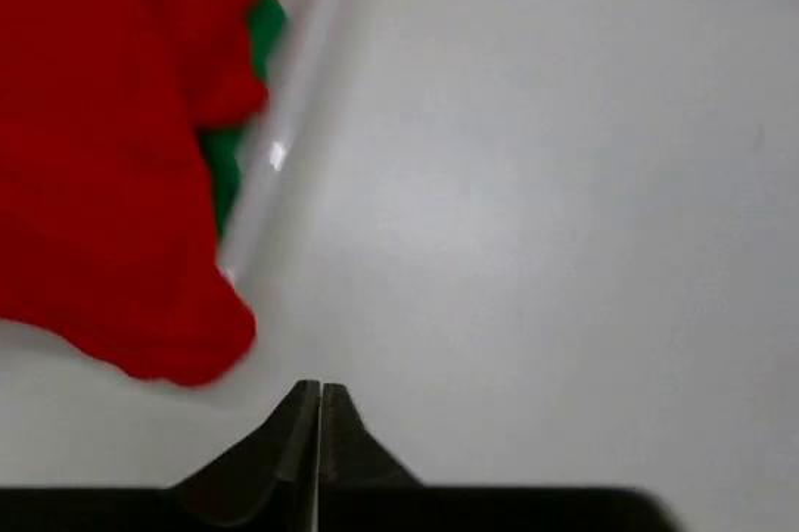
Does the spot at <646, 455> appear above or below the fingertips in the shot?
below
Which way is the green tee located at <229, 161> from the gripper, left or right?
left
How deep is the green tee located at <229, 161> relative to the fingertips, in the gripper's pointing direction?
197 mm
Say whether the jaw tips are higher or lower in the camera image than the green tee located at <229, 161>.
lower
